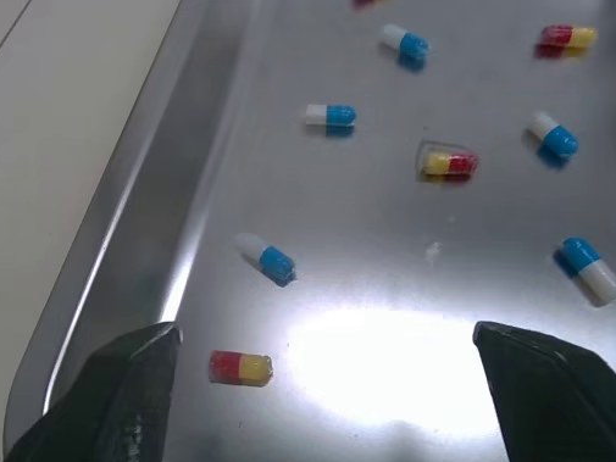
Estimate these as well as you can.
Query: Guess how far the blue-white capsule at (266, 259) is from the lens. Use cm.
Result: Approx. 16.7cm
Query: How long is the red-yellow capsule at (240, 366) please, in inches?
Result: Approx. 0.8in
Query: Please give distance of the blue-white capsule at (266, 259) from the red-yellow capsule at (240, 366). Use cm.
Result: Approx. 3.9cm
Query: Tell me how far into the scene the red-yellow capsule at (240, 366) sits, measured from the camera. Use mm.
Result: Approx. 152mm
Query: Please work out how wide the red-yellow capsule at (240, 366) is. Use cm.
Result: Approx. 1.0cm
